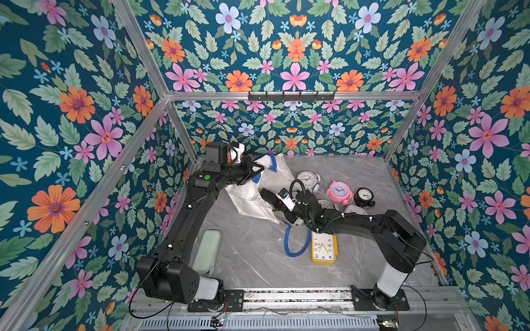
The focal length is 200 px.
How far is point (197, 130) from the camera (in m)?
1.126
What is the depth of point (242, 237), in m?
0.924
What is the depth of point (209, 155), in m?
0.571
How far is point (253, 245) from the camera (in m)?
0.900
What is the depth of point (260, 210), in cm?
79.4
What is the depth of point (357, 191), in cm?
102.1
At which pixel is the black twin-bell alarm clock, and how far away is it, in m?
(362, 197), 1.007 m
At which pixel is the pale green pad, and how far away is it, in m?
(207, 253), 0.847 m
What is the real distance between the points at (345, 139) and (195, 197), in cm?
93.8
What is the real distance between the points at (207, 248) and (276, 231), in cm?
30.3
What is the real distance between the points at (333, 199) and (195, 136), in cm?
84.7
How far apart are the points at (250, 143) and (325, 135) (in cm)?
44.2
